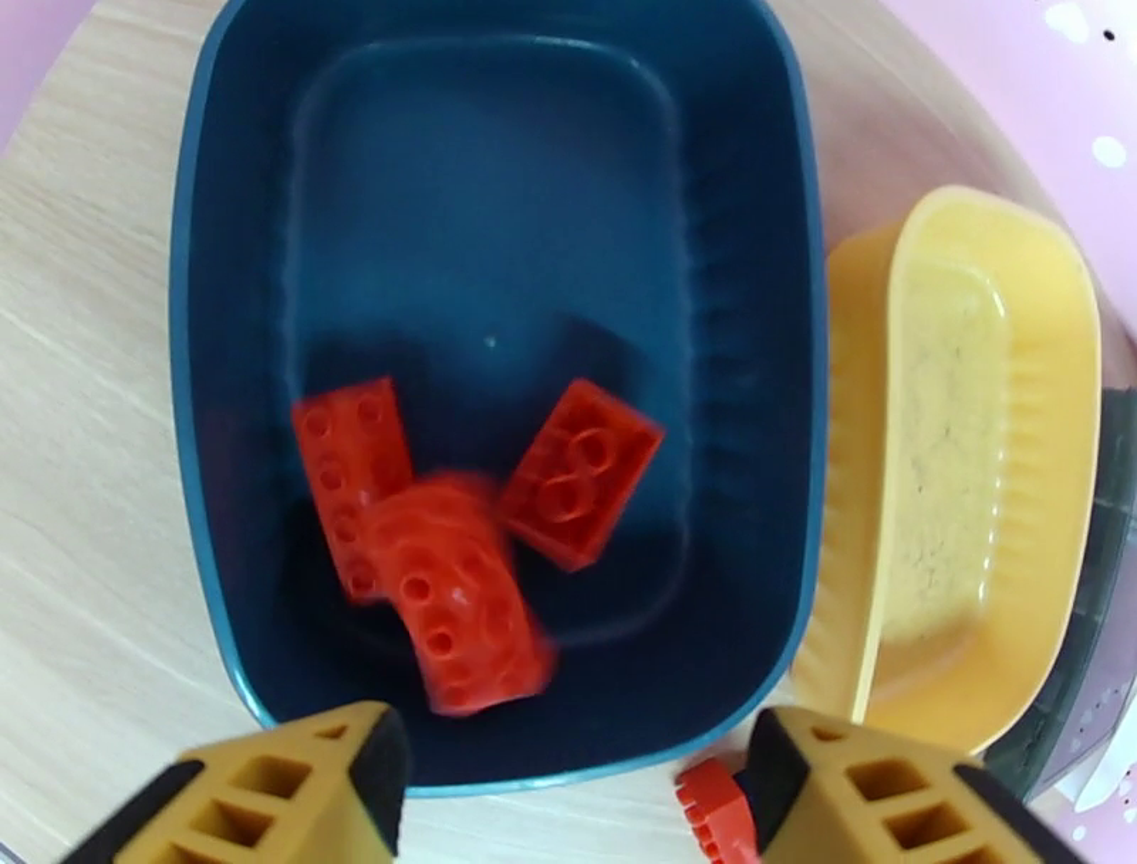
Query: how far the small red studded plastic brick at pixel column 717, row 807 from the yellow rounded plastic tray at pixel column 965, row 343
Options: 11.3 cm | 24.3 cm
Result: 24.3 cm
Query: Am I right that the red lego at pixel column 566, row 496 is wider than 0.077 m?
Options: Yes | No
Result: No
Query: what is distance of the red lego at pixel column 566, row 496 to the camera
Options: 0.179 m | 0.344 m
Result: 0.179 m
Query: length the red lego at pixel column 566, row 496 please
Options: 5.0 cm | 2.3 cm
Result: 5.0 cm
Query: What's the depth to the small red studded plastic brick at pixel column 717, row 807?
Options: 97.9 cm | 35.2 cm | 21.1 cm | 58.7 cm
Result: 21.1 cm
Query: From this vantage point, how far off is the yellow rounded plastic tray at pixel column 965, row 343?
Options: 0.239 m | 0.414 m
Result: 0.239 m
